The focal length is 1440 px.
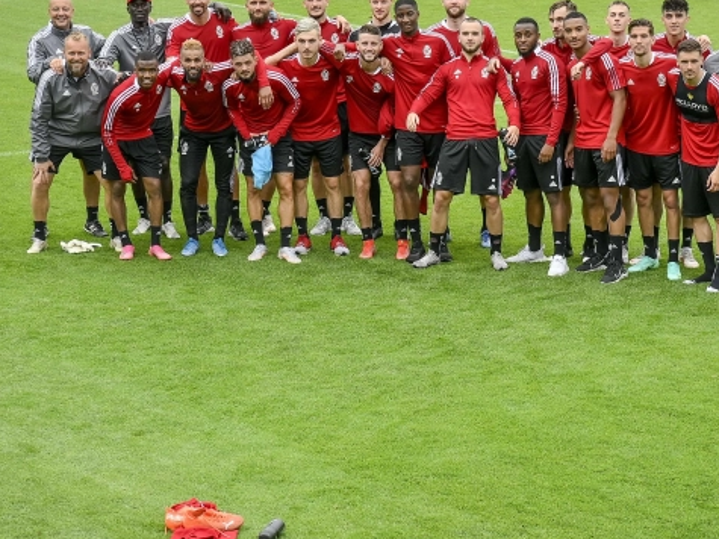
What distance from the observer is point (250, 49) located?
12948 mm

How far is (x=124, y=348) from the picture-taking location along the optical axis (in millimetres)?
10973

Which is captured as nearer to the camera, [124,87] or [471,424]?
[471,424]

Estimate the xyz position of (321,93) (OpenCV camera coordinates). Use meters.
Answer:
(-0.35, -1.62, 13.29)

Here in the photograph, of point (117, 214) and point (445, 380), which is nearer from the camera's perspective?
point (445, 380)

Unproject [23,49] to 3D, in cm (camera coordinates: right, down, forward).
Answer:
(-529, -347, 2295)

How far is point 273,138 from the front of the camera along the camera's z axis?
13125mm

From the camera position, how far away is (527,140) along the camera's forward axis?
12921 millimetres

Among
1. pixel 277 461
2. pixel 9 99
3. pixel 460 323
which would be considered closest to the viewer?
pixel 277 461

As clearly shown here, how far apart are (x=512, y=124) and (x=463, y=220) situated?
2.40 metres

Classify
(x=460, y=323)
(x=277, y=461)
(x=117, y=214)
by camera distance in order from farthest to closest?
(x=117, y=214), (x=460, y=323), (x=277, y=461)

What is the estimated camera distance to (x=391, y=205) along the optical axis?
1559 cm

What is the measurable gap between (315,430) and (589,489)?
1.92 metres

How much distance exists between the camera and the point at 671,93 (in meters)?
12.3

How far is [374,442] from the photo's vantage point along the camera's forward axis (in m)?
9.15

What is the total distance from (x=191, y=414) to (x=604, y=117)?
16.0 feet

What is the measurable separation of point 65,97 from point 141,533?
6465 mm

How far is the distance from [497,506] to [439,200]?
5.04 m

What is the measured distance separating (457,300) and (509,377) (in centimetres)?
190

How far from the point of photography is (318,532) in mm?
8014

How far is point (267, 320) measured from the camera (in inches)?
455

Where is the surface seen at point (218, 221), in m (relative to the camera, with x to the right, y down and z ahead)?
(-1.32, -0.45, 13.64)
